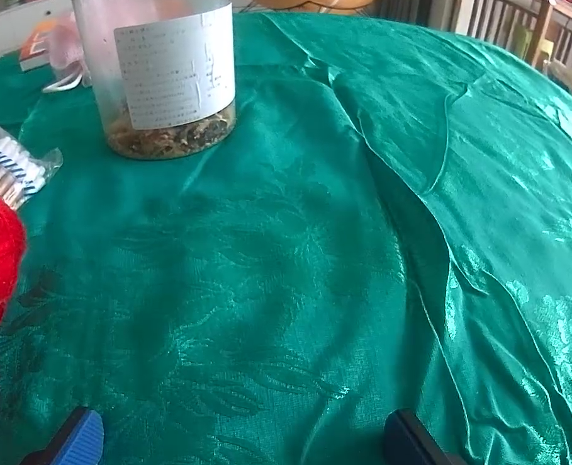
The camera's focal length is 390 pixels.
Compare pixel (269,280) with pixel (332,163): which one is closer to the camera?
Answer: pixel (269,280)
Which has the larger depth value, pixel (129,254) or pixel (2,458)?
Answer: pixel (129,254)
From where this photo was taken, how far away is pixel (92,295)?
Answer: 138 millimeters
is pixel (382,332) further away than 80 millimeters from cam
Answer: yes
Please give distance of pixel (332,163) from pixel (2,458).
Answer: 203 millimeters
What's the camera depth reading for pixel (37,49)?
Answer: 344 millimeters
